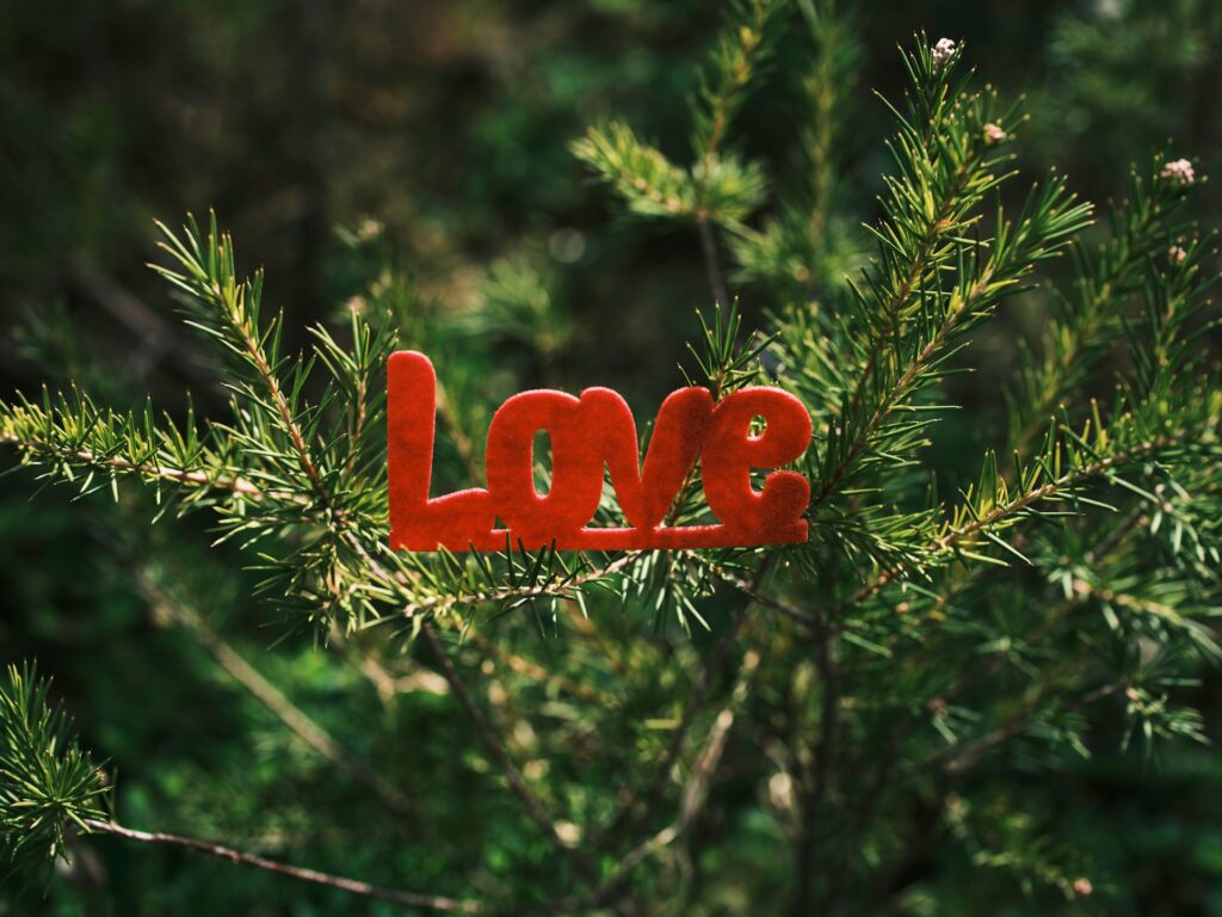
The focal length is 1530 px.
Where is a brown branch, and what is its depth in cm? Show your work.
Position in the image: (501, 754)
Edges: (420, 626), (587, 878)
Size in pixels = sqrt((587 - 420)**2 + (878 - 626)**2) = 302 px
Physical size ~ 8.2 cm
Distance from the camera = focal length * physical size / size in pixels = 1530 * 8.2 / 302 = 41.5 cm
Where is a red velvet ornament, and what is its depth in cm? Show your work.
Position in the image: (586, 461)
Edges: (392, 468), (806, 479)
Size in pixels = sqrt((806 - 392)**2 + (479 - 468)**2) = 414 px
Physical size ~ 9.5 cm
Distance from the camera = focal length * physical size / size in pixels = 1530 * 9.5 / 414 = 35.1 cm
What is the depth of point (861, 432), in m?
0.345
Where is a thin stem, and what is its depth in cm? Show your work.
Position in the image: (270, 695)
Edges: (136, 577), (412, 812)
Size in pixels = sqrt((412 - 136)**2 + (812 - 577)**2) = 362 px
Physical size ~ 11.9 cm
Distance from the camera = focal length * physical size / size in pixels = 1530 * 11.9 / 362 = 50.3 cm
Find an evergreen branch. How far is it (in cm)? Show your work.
Position in the image: (948, 326)
Edges: (808, 510), (1065, 190)
Size in pixels = sqrt((1065 - 808)**2 + (510 - 190)**2) = 410 px
Physical size ~ 9.2 cm
Distance from the camera = focal length * physical size / size in pixels = 1530 * 9.2 / 410 = 34.3 cm
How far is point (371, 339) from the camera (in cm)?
36.2
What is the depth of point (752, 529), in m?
0.346
